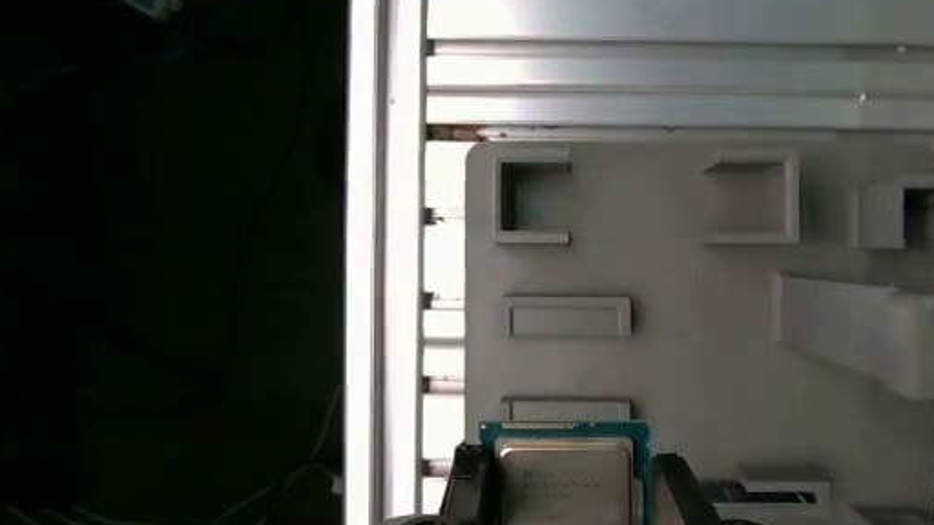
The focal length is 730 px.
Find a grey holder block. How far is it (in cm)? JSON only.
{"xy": [931, 347], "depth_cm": 19.2}
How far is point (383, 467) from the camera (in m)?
0.345
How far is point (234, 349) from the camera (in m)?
1.195
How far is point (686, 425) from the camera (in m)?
0.333
